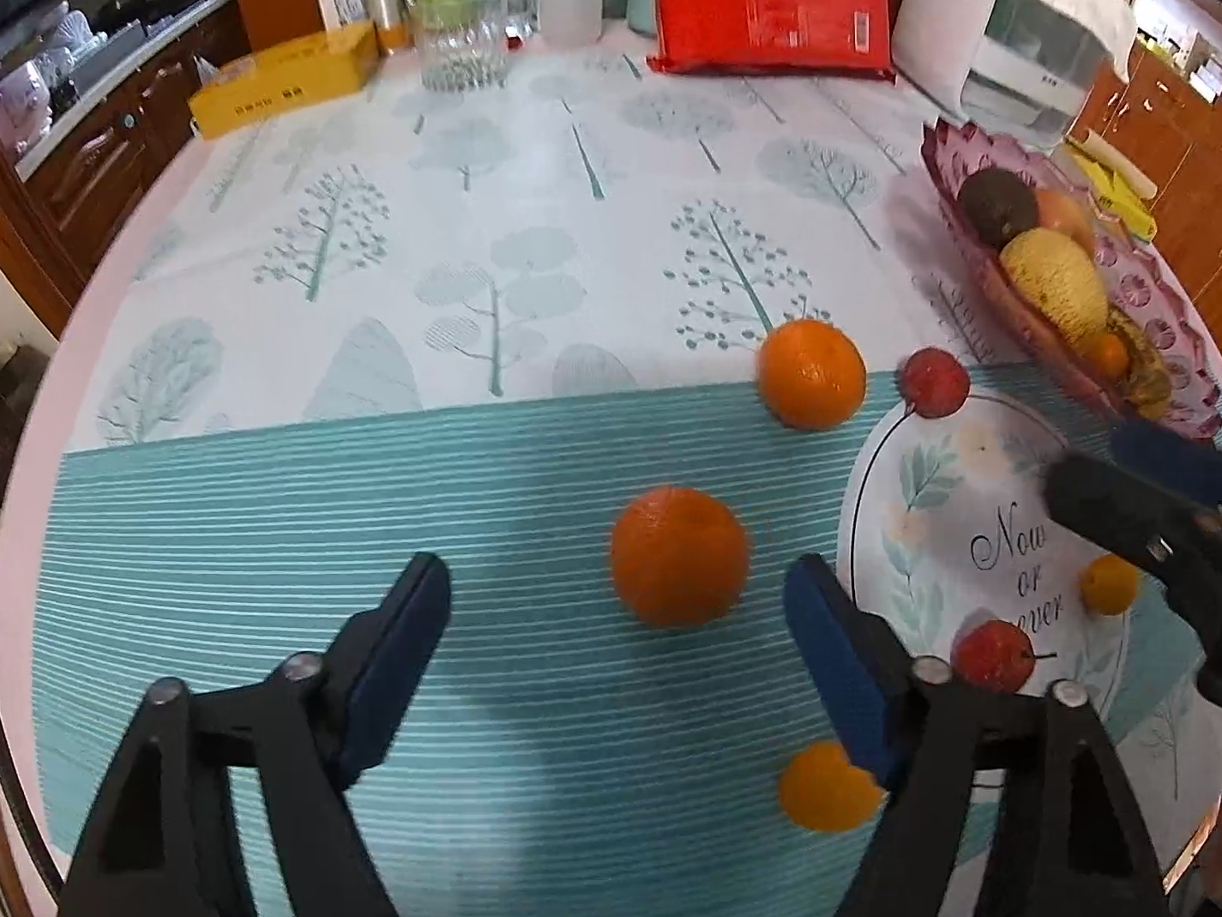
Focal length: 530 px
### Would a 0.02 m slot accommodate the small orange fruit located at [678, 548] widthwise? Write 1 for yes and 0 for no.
0

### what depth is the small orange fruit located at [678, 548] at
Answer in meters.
0.147 m

